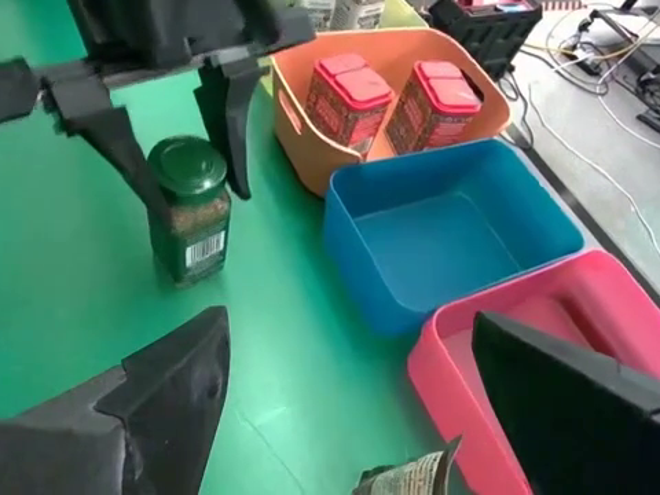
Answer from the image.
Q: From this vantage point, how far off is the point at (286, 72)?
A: 41.1 cm.
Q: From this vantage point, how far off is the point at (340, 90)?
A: 36.9 cm.
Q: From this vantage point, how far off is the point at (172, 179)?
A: 24.3 cm.
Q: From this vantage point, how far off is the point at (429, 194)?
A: 42.6 cm.
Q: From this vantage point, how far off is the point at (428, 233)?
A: 40.9 cm.
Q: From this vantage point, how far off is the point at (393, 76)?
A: 47.9 cm.
